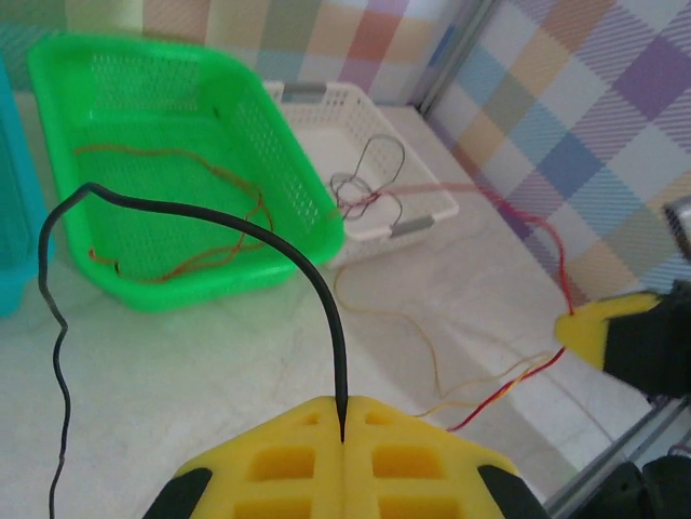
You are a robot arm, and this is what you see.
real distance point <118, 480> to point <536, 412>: 47.8 cm
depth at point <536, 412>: 54.2 cm
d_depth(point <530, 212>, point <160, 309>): 40.5 cm
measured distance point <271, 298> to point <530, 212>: 57.7 cm
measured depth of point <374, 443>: 7.0 cm
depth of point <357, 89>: 70.1 cm
